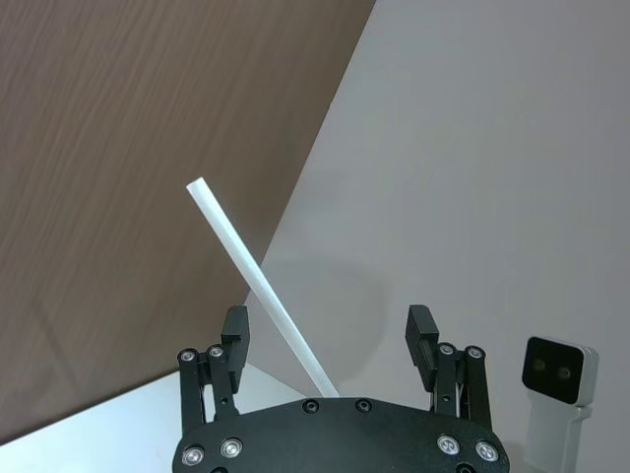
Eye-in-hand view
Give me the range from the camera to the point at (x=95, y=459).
Around 0.419 m.
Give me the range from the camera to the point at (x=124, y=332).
Around 0.476 m.
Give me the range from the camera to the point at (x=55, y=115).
Around 0.291 m.
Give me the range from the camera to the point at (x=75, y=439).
Around 0.434 m.
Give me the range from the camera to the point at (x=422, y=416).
Around 0.121 m.
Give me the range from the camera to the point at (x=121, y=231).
Around 0.404 m.
